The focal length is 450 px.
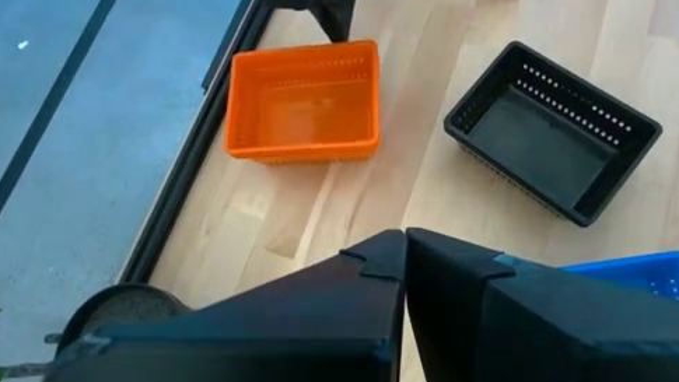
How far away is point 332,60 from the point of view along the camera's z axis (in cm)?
49.7

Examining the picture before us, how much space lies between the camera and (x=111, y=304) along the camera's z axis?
41.0 centimetres

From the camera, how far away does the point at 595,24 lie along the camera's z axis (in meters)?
0.503

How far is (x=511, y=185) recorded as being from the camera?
46.3cm

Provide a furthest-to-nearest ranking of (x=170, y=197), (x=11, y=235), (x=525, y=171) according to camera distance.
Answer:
(x=11, y=235), (x=170, y=197), (x=525, y=171)

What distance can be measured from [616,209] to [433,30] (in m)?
0.287

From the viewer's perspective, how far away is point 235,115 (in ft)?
1.622

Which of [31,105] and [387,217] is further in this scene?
[31,105]

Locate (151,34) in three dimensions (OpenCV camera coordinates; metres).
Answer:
(-0.792, -0.665, 1.923)

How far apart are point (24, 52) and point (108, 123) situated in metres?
0.635

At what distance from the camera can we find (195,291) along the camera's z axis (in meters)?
0.491

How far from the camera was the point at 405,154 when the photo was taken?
495 mm

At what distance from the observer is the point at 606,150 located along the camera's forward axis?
454mm

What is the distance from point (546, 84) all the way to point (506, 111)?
0.050m

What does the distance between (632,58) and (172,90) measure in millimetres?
1667

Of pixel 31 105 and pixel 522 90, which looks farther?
pixel 31 105

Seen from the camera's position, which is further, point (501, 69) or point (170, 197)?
point (170, 197)

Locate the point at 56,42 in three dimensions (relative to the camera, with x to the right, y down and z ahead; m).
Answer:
(-1.242, -0.654, 2.010)

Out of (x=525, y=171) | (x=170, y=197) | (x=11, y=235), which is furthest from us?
(x=11, y=235)

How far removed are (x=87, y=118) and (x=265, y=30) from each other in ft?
5.065

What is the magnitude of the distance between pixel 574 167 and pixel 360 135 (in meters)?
0.229

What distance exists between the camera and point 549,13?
0.518 metres

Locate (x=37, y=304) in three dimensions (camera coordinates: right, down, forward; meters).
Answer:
(-1.043, 0.391, 1.611)
